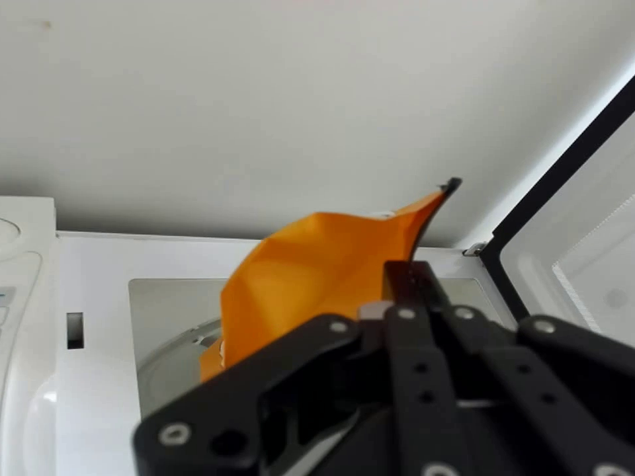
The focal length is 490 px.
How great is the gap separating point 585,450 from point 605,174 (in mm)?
398

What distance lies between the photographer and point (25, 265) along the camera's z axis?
27.2 cm

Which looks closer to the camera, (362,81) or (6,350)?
(6,350)

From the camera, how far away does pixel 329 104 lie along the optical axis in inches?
13.03

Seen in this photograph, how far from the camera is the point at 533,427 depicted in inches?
3.18

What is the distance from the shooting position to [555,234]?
0.452m

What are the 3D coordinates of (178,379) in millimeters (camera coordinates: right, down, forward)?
(-93, 95, 325)

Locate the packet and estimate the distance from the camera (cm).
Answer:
(303, 264), 17.4 cm

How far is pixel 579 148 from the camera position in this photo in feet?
1.378

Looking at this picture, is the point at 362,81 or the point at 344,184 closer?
the point at 362,81

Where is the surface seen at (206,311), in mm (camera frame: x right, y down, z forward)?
(-88, 58, 382)

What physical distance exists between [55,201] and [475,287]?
0.406 meters

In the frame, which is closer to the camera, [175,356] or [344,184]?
[175,356]

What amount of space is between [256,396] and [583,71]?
1.276 feet

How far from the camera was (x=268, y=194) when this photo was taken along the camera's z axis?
0.388m

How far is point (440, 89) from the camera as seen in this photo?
0.349 metres

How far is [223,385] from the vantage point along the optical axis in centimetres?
9.8

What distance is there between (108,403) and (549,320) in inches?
9.91
